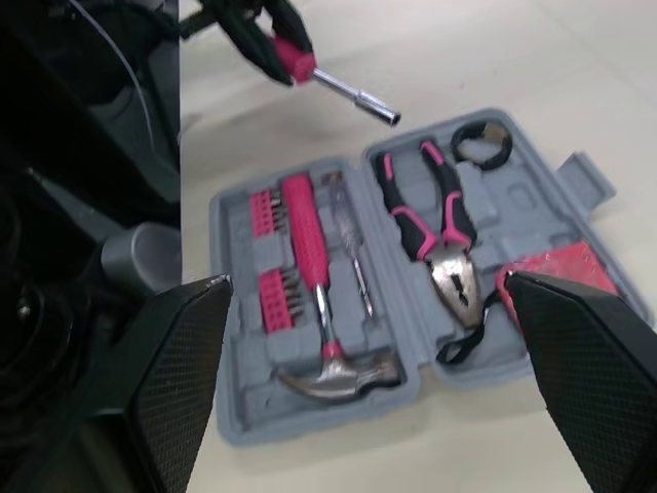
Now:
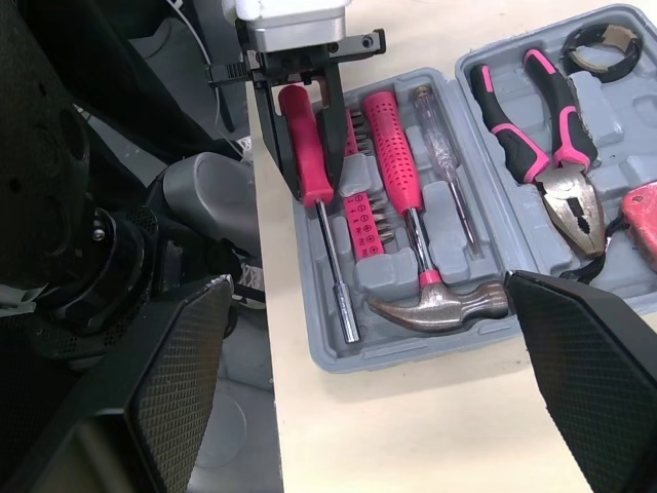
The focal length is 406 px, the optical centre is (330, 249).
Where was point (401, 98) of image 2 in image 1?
[315, 182]
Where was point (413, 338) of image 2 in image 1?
[314, 409]
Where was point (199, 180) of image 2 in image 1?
[137, 251]
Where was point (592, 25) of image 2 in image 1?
[473, 123]
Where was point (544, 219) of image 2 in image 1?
[432, 294]
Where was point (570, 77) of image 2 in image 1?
[456, 167]
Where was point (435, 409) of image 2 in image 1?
[334, 479]
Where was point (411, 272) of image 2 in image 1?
[314, 345]
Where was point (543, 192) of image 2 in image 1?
[431, 269]
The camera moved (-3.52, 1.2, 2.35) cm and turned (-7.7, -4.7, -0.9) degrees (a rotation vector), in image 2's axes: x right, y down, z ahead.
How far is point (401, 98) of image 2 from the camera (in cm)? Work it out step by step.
Match in image 1: (315, 182)
Lens distortion: small
Without the rotation = (315, 182) rotated by (7.7, 4.7, 0.9) degrees = (350, 124)
Parallax in x = 350 - 401 = -51 px
Pixels from centre = 350 - 330 = 20 px
Depth = (focal length * move right - pixels from centre * move ahead) / parallax = (406 * (-3.52) - 20 * 2.35) / (-51) = (-1429.12 - 47) / (-51) = -1476.12 / (-51) = 28.9 cm
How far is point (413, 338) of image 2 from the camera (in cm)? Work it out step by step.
Match in image 1: (314, 409)
Lens distortion: small
Without the rotation = (314, 409) rotated by (7.7, 4.7, 0.9) degrees = (345, 349)
Parallax in x = 345 - 413 = -68 px
Pixels from centre = 345 - 330 = 15 px
Depth = (focal length * move right - pixels from centre * move ahead) / parallax = (406 * (-3.52) - 15 * 2.35) / (-68) = (-1429.12 - 35.25) / (-68) = -1464.37 / (-68) = 21.5 cm
